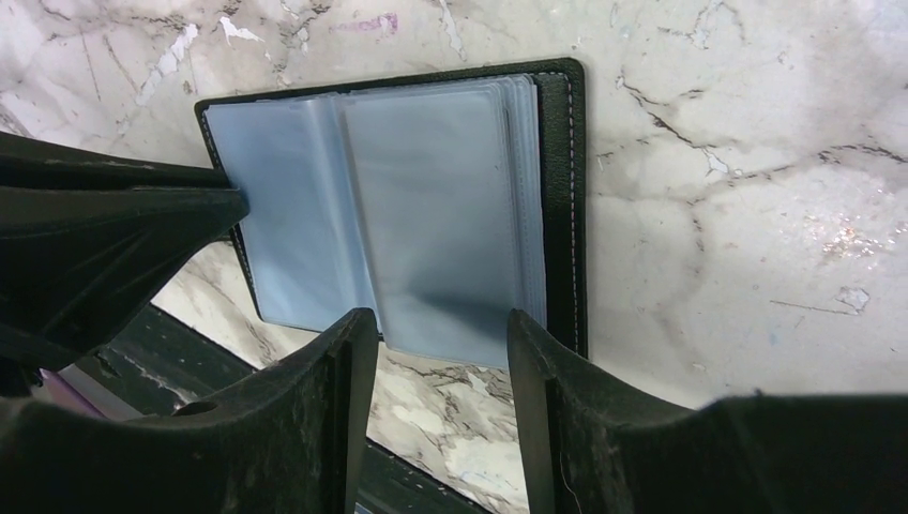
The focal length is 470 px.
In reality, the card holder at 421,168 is 9.8 centimetres wide.
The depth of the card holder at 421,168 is 14.5 centimetres.
